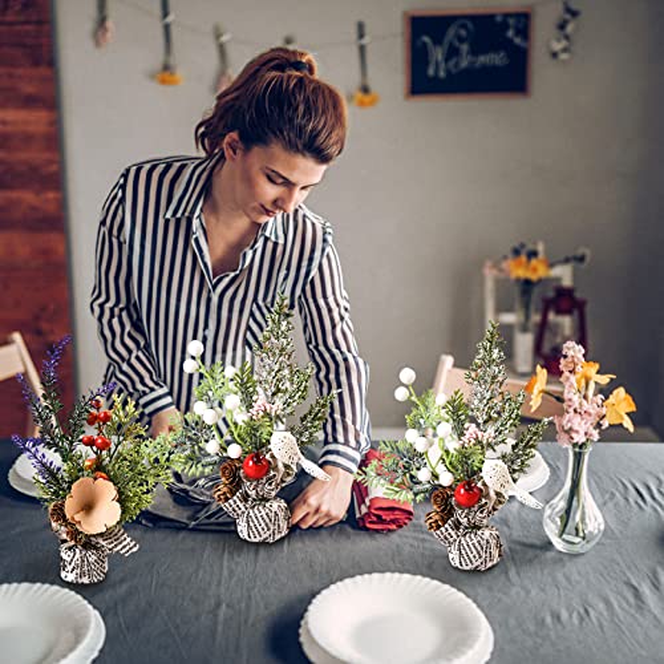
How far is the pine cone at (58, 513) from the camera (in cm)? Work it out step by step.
Opposite edges: (59, 501), (59, 525)
Physical span ~ 3.5 cm
Apparent span = 525 - 501 = 24 px
Focal length ~ 800 px
Depth = focal length * physical span / apparent span = 800 * 3.5 / 24 = 116.7 cm
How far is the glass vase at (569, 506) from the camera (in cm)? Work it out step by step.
Opposite edges: (569, 447), (588, 551)
Physical span ~ 16.4 cm
Apparent span = sqrt((588 - 569)**2 + (551 - 447)**2) = 106 px
Depth = focal length * physical span / apparent span = 800 * 16.4 / 106 = 123.8 cm
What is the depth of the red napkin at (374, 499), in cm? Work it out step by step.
Opposite edges: (376, 449), (376, 532)
Physical span ~ 13.6 cm
Apparent span = 532 - 449 = 83 px
Depth = focal length * physical span / apparent span = 800 * 13.6 / 83 = 131.1 cm
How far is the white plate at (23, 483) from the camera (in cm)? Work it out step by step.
Opposite edges: (11, 467), (38, 497)
Physical span ~ 7.3 cm
Apparent span = sqrt((38 - 11)**2 + (497 - 467)**2) = 40 px
Depth = focal length * physical span / apparent span = 800 * 7.3 / 40 = 146.0 cm
